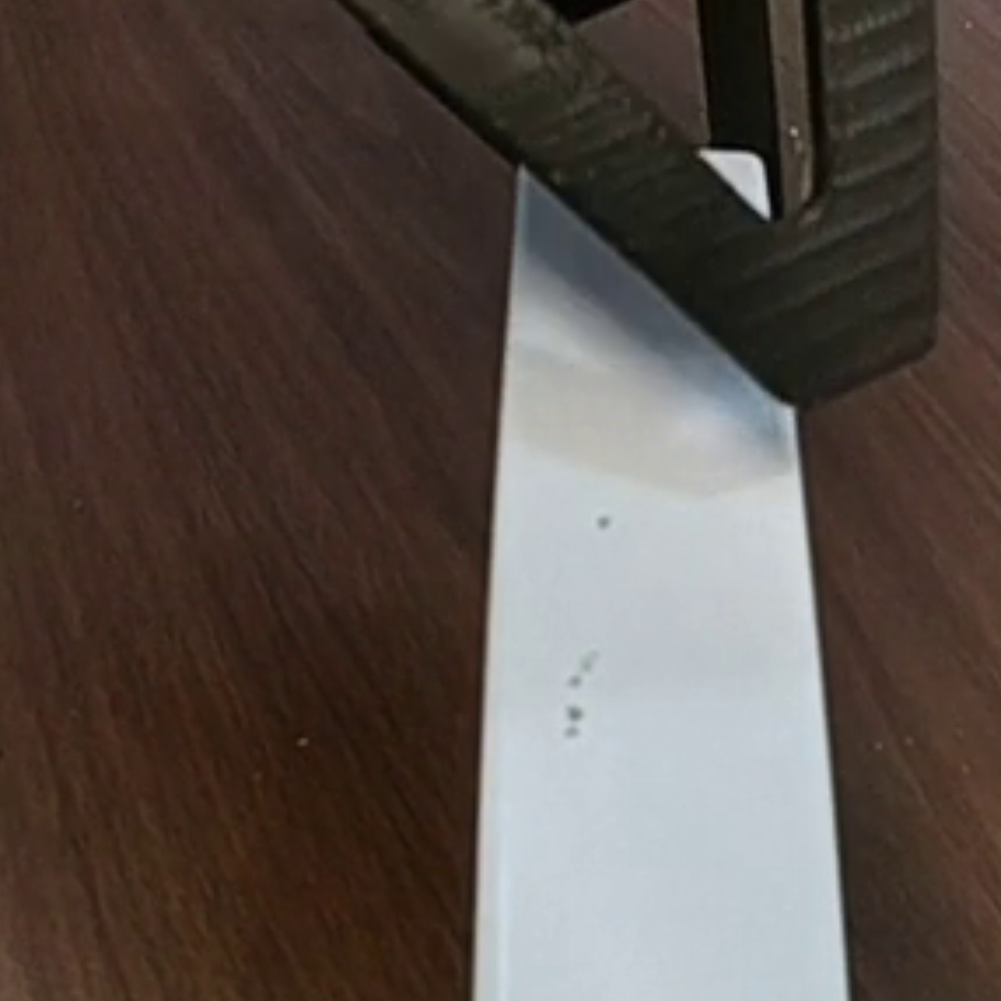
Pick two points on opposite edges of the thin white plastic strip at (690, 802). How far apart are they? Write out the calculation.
True size ≈ 2.7 cm
Edge pixels: (482, 810), (831, 798)
Size in the image = sqrt((831 - 482)^2 + (810 - 798)^2) = 349 px
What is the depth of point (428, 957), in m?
0.200
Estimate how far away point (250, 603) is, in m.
0.229
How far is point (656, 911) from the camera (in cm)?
8.5
